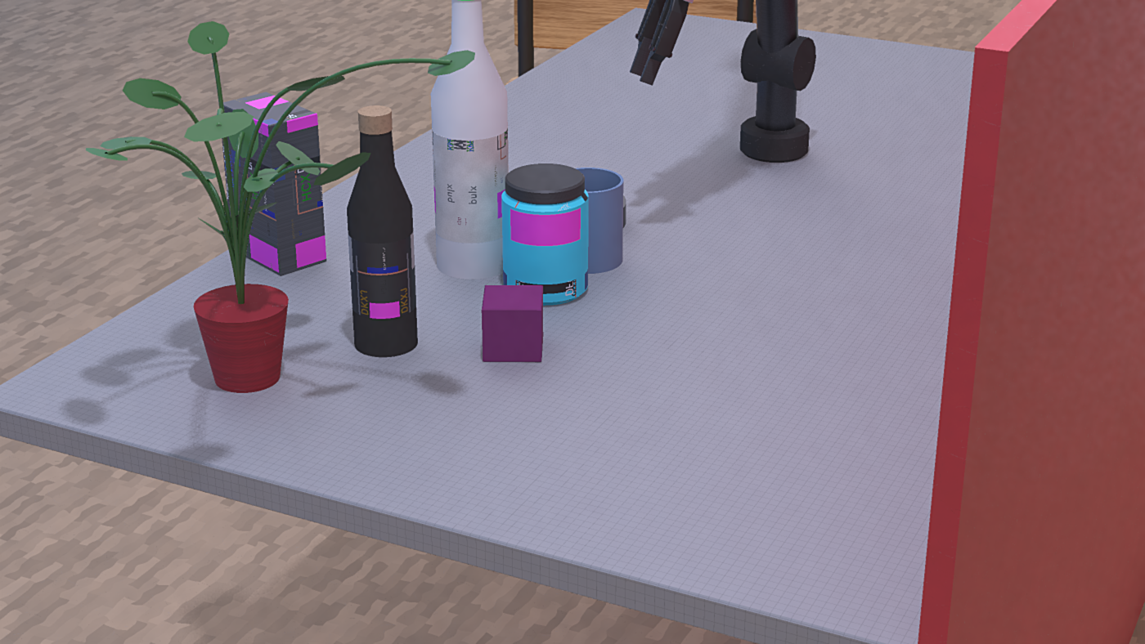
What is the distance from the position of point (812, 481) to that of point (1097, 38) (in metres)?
0.418

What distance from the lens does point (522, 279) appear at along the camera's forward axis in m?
1.804

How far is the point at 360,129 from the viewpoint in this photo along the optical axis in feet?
5.376

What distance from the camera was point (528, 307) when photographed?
168.0 centimetres

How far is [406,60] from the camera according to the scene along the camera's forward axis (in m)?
1.474

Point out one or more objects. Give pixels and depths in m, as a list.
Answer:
- box [296, 196]: 1.860 m
- cube [512, 324]: 1.684 m

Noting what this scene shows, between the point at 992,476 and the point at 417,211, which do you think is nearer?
the point at 992,476

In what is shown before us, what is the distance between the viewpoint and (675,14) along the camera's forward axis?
182.4 centimetres

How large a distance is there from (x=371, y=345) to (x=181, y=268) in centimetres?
199.4

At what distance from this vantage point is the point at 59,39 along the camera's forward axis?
5023mm

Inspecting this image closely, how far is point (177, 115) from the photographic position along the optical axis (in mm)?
4444

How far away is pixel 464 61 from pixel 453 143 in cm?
36.6

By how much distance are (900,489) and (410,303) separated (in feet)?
1.612

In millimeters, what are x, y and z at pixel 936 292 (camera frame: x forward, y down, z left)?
(1841, -29, -365)

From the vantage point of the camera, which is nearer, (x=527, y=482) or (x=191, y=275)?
(x=527, y=482)

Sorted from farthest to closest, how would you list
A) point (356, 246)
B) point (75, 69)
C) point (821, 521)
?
1. point (75, 69)
2. point (356, 246)
3. point (821, 521)

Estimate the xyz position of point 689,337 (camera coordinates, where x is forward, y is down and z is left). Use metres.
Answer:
(1.750, 0.014, -0.112)

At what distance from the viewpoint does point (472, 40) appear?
5.870 ft
